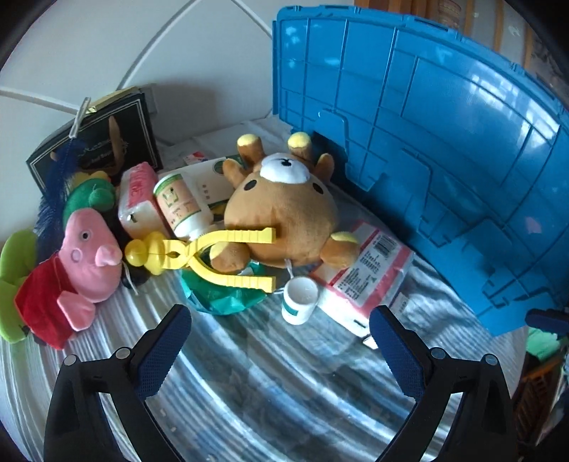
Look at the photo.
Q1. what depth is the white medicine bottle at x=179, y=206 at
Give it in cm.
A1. The depth is 22.4 centimetres.

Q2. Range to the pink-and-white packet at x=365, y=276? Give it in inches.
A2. Estimated at 8.4 inches.

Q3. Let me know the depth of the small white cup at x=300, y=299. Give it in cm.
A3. Roughly 19.2 centimetres.

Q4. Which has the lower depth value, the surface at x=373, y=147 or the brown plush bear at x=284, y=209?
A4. Going with the brown plush bear at x=284, y=209.

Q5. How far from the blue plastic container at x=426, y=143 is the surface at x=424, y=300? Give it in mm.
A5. Approximately 200 millimetres.

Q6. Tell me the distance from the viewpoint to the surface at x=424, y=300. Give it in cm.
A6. I'd say 24.4 centimetres.

